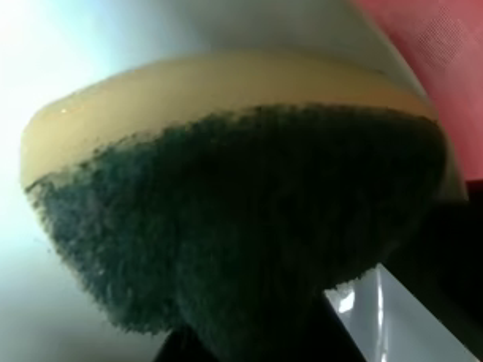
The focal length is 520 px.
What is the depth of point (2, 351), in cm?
8.2
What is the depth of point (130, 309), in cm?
6.6
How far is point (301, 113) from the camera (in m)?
0.066
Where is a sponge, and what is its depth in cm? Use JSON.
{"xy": [235, 171], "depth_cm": 6.3}
